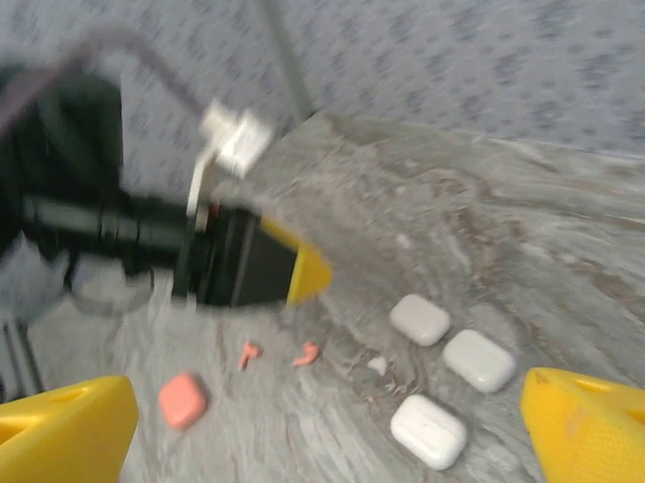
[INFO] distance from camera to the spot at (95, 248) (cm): 25.7
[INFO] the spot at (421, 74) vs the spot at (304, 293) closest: spot at (304, 293)
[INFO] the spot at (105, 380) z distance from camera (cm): 8.6
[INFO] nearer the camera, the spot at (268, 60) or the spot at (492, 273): spot at (492, 273)
